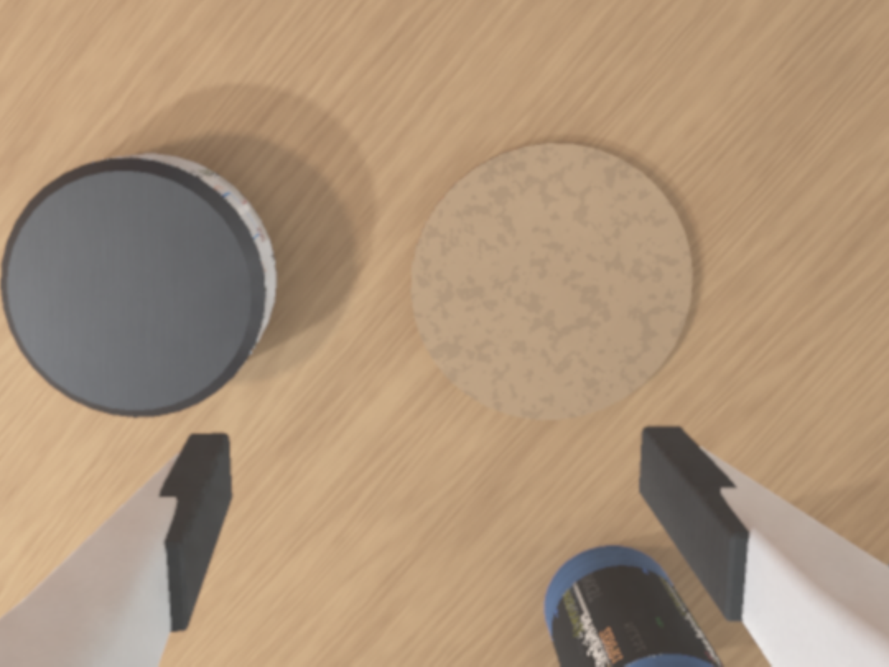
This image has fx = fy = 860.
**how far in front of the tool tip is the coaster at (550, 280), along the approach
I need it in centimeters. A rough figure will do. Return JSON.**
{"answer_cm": 16}

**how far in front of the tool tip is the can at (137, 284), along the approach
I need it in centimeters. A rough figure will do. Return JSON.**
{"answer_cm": 14}

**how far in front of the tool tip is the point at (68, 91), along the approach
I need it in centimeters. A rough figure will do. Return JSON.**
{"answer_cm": 17}

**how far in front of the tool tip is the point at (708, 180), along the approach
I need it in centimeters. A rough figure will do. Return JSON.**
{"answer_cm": 17}

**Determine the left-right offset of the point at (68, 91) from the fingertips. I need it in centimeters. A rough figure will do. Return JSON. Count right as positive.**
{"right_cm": -11}

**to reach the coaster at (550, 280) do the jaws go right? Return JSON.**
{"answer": true}

